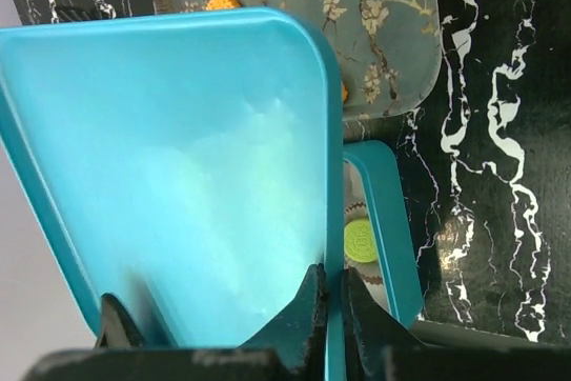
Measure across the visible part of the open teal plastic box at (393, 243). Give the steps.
Actual size ≈ 17.4 cm
Edge pixels: (365, 142), (415, 319)
Size in the image = √((415 - 365)² + (319 - 142)²) = 184 px
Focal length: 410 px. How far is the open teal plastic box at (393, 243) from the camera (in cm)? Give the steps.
Depth = focal length · actual size / size in the image = 410 · 17.4 / 184 = 38.8 cm
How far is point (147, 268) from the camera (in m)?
0.207
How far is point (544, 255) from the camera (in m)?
0.329
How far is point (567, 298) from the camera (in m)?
0.331
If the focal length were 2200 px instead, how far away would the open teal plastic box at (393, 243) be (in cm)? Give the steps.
Depth = focal length · actual size / size in the image = 2200 · 17.4 / 184 = 208.0 cm
